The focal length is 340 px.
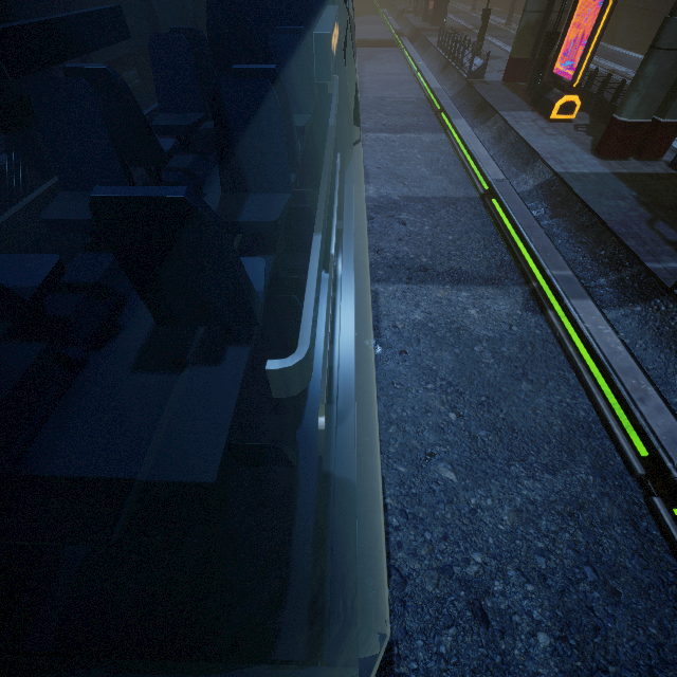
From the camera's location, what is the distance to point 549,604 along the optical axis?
456 cm

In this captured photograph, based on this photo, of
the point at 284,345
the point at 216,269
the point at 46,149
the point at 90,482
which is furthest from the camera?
the point at 46,149

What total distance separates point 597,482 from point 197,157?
7611 mm

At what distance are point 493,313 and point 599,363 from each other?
95.7 inches

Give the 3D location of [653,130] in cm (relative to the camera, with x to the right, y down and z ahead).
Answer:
(1048, -692, 1127)

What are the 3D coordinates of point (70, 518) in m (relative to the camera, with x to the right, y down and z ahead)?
(-1.18, 0.80, 1.49)

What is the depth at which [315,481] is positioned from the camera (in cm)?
326

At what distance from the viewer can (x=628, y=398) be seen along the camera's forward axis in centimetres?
586

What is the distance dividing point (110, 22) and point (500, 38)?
131 ft

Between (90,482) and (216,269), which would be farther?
(90,482)

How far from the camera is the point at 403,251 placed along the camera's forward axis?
10109 millimetres

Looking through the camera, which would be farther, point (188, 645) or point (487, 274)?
point (487, 274)

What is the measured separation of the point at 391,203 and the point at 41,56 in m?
10.7

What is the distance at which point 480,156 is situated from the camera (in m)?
13.1

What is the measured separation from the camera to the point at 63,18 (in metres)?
2.75

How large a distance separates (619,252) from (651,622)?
7.77 m

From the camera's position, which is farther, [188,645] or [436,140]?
[436,140]

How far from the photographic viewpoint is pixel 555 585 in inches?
185

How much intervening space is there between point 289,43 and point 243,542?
4826 mm

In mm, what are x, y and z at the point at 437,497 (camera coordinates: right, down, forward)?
(1599, 2574, 5473)

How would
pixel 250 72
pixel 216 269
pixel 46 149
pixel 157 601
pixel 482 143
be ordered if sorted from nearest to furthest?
pixel 216 269
pixel 250 72
pixel 157 601
pixel 46 149
pixel 482 143

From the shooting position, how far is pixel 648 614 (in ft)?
14.8

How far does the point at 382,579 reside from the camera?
4754 millimetres
